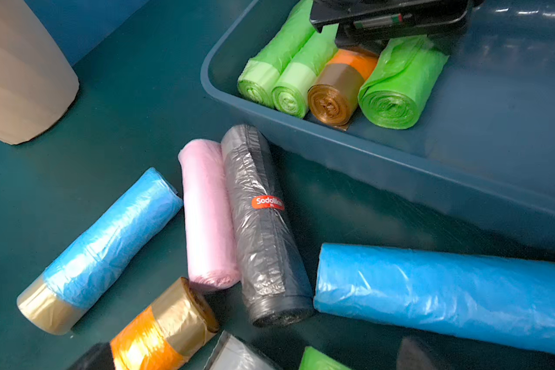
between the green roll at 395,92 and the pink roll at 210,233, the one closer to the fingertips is the pink roll.
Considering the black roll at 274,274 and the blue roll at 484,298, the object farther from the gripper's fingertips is the blue roll.
